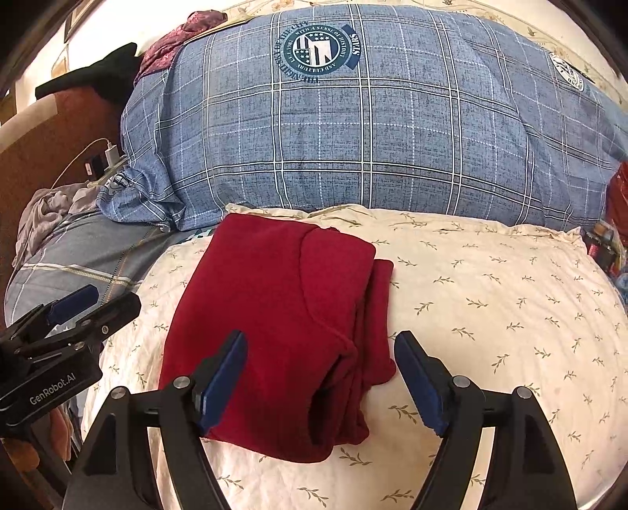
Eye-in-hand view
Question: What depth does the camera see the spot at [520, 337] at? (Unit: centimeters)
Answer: 18.1

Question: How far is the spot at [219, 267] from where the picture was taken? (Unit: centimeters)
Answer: 22.7

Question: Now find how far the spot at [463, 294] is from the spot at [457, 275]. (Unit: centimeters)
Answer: 3.3

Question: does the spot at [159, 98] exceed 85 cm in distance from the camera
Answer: No

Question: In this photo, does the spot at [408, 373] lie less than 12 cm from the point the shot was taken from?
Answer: Yes

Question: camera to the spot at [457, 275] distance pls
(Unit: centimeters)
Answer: 26.5

